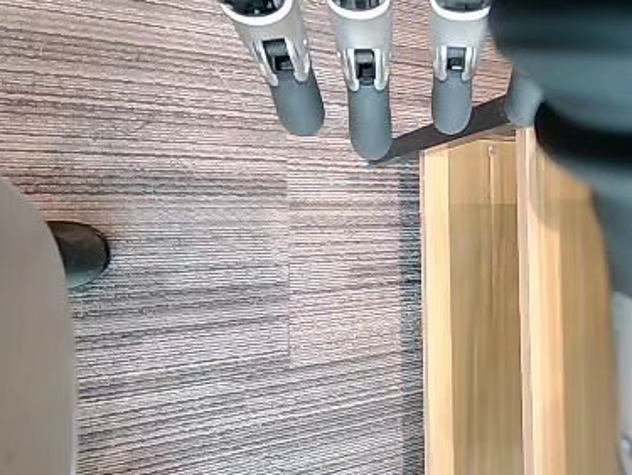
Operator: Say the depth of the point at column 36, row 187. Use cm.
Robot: Around 53.1 centimetres.
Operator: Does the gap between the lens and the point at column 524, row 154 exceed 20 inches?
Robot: Nope.
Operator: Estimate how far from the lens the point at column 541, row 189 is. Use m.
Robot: Around 0.359 metres.
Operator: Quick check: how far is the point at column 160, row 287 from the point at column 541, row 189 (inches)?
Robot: Around 15.4 inches.
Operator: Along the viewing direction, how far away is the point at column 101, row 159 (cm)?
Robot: Around 54.3 centimetres.
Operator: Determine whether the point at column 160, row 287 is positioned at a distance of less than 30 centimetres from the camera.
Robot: Nope.
